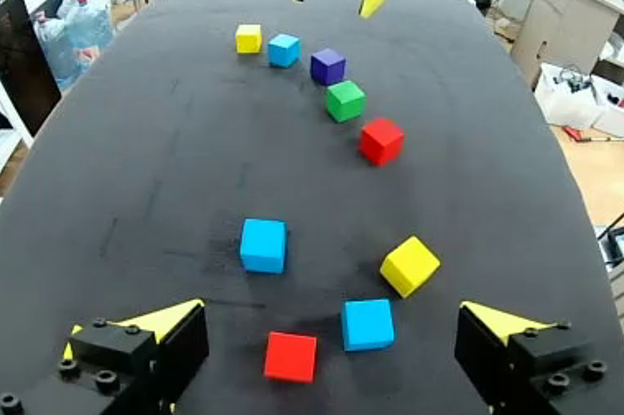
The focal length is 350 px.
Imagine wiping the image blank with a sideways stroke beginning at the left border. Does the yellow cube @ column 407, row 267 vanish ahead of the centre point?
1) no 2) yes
1)
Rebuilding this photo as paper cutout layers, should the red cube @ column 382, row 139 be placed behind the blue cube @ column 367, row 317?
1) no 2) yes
2)
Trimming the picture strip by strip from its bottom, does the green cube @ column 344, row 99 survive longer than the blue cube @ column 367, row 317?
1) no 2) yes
2)
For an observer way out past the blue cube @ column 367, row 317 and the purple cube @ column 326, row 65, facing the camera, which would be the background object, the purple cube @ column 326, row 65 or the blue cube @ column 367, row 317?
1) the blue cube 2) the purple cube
1)
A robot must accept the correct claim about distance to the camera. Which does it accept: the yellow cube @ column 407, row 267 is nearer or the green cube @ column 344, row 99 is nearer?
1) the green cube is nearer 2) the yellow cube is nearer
2)
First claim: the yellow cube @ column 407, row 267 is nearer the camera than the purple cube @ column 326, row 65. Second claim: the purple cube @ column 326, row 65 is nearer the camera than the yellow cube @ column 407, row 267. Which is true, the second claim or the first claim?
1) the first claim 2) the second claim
1)
